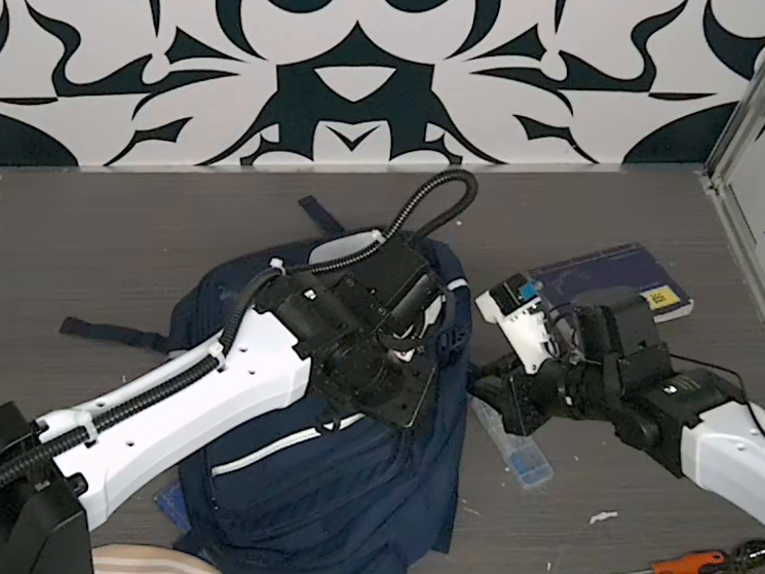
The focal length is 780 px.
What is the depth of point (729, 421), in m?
0.585
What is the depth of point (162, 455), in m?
0.507
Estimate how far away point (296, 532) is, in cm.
77.2
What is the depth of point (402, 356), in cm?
71.4
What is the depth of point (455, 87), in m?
1.177
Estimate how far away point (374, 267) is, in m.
0.640
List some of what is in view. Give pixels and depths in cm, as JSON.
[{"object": "orange handled screwdriver", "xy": [671, 569], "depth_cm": 83.9}]
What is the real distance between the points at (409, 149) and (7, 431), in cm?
90.6
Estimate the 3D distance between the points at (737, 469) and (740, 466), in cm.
0.5
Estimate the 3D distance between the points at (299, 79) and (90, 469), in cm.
81.0
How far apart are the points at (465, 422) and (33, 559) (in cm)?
48.4
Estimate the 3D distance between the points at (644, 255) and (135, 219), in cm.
76.4
